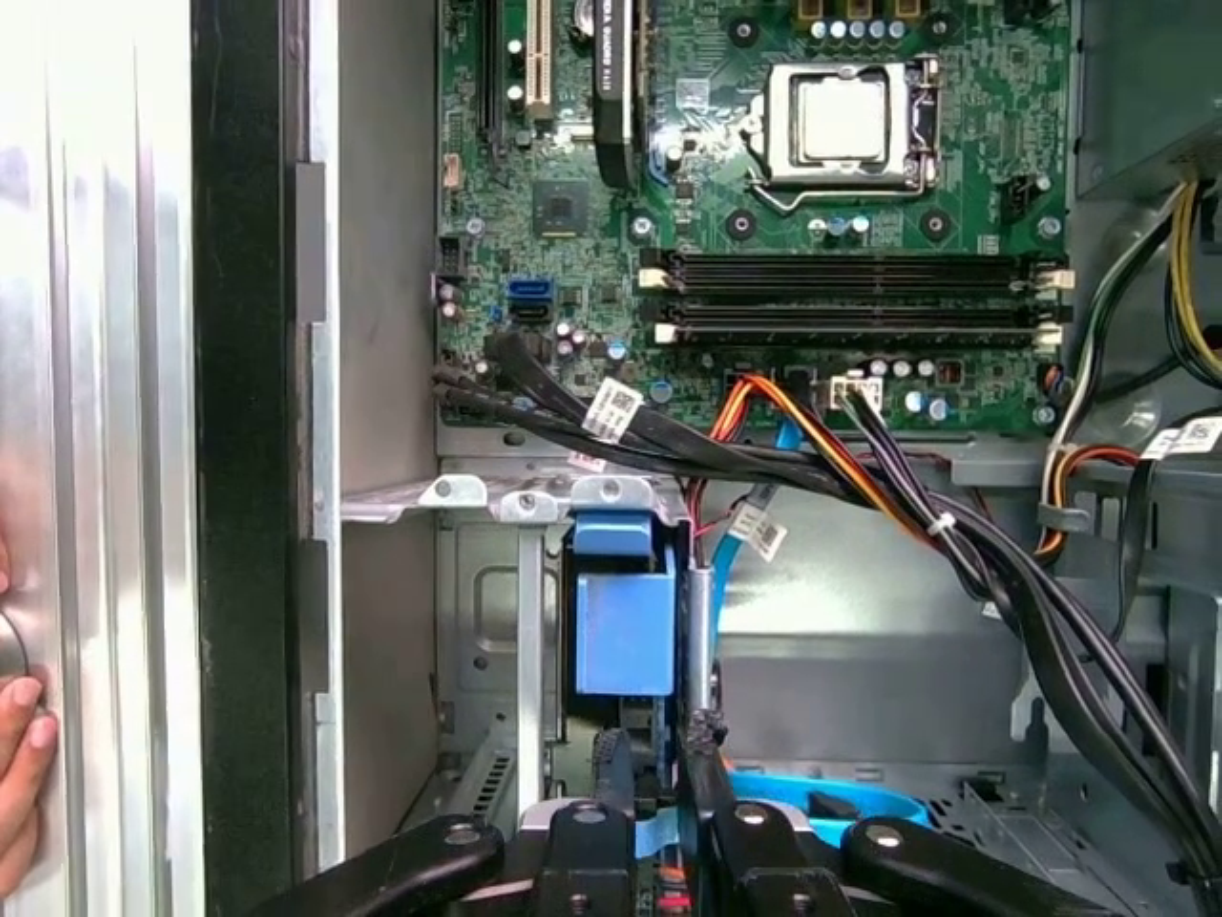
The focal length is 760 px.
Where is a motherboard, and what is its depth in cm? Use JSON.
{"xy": [701, 191], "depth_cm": 29.4}
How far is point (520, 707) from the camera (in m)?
0.17
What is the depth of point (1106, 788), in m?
0.27
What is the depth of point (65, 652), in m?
0.34
